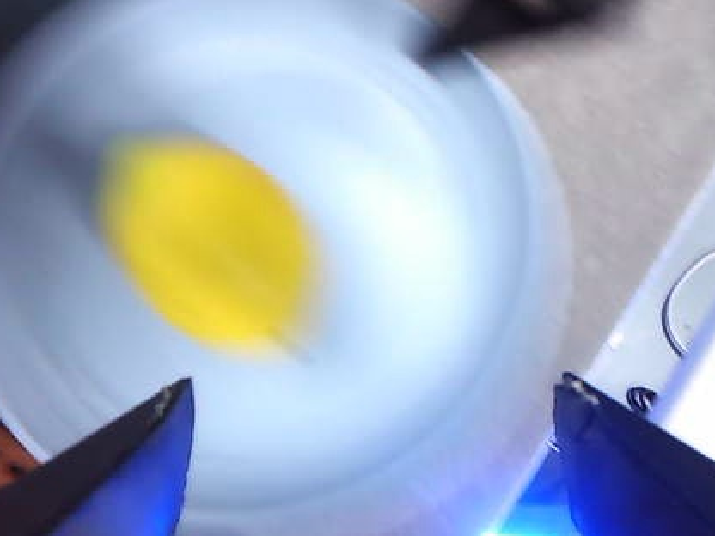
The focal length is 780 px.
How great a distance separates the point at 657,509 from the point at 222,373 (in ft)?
0.87

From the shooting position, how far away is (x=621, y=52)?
418 mm

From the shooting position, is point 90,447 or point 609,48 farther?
point 609,48

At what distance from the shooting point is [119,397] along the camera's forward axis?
0.32m

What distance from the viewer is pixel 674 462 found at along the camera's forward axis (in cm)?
8.7

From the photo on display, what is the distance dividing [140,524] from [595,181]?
13.96 inches

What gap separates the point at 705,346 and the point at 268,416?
0.22m

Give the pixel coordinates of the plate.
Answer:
(399, 227)

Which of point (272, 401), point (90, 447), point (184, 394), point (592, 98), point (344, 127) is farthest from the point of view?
point (592, 98)

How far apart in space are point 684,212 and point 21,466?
0.33m

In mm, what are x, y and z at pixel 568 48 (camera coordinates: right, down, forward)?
(113, -118, 413)

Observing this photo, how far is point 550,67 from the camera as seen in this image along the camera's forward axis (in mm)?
409

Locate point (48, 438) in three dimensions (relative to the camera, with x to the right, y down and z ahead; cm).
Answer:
(-11.6, 6.5, 30.2)

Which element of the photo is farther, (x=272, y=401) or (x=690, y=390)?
(x=690, y=390)

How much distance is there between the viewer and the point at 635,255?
396 mm

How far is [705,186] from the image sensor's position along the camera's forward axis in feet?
1.35

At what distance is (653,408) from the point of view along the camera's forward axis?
0.39m

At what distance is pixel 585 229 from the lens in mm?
394
